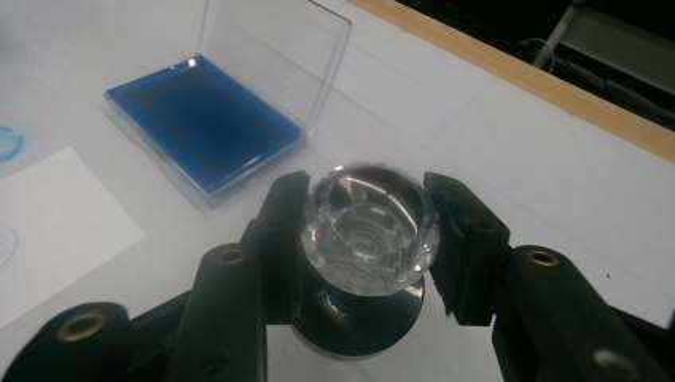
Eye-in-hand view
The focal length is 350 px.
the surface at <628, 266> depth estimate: 24 cm.
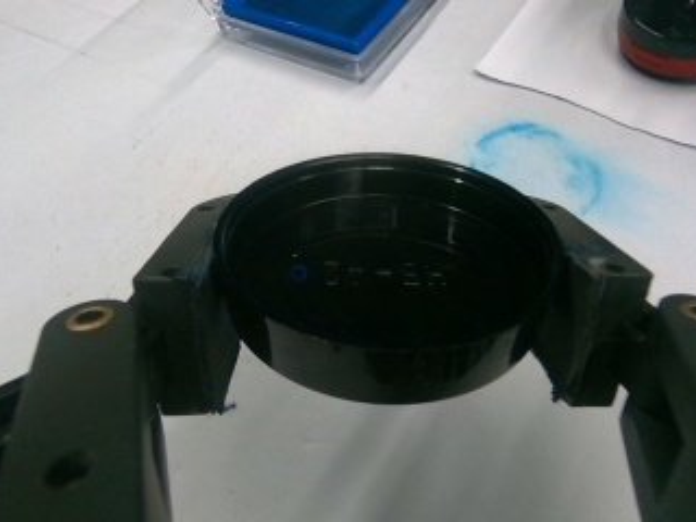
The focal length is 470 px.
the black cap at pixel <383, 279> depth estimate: 8 cm.
